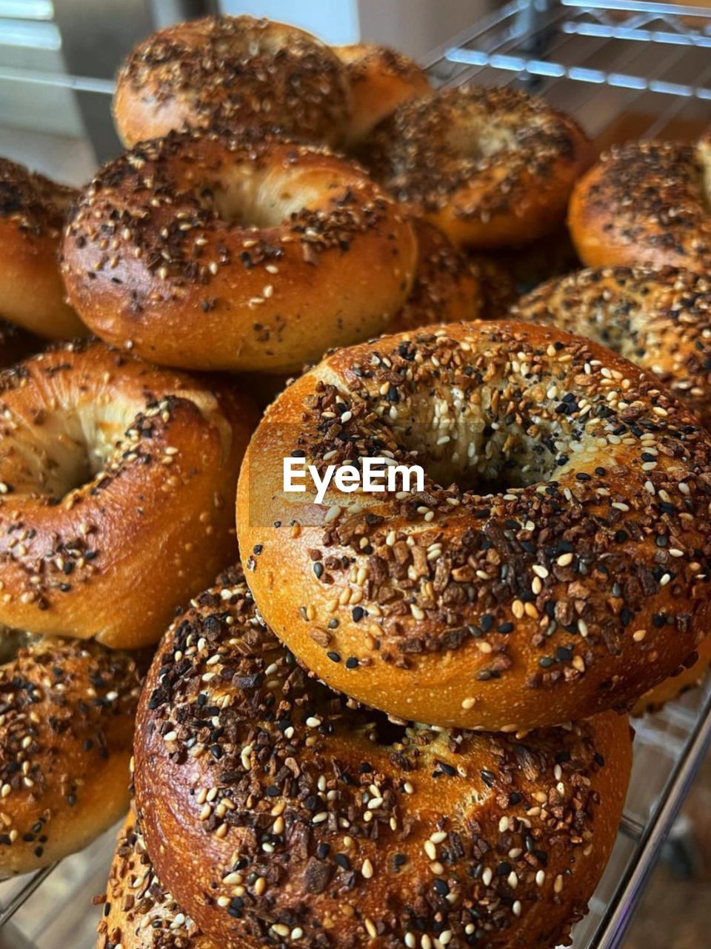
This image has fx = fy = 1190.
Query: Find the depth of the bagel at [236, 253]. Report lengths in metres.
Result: 0.340 m
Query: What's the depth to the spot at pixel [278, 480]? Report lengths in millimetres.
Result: 288 mm
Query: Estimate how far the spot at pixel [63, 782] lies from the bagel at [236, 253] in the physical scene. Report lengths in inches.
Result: 6.1 in
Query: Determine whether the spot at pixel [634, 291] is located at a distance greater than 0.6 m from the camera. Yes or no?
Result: no
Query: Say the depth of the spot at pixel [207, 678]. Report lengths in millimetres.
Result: 299 mm
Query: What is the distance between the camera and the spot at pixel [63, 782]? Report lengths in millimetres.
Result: 329 mm
